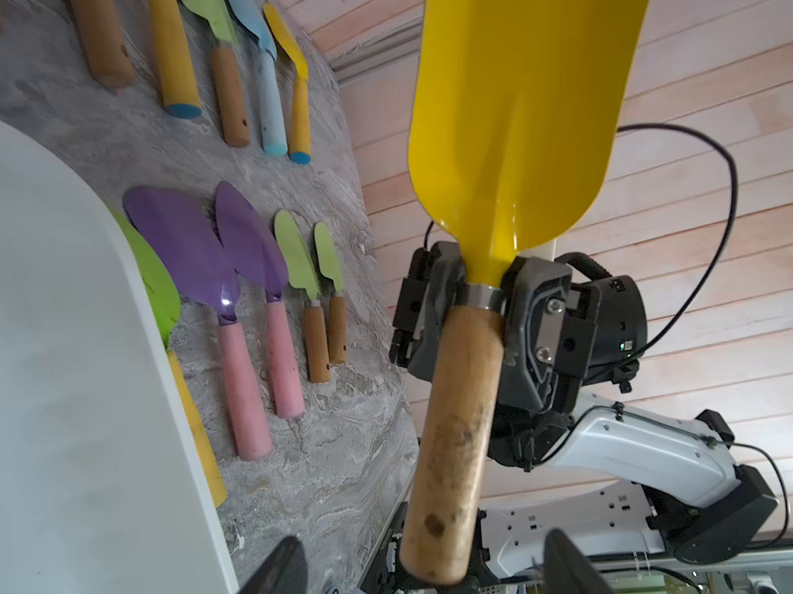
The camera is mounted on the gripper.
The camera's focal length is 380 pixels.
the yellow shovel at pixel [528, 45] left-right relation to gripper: Right
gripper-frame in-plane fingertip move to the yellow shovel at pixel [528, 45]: Right 31mm; up 107mm
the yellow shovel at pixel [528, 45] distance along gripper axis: 76mm
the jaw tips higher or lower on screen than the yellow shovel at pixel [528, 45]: Lower
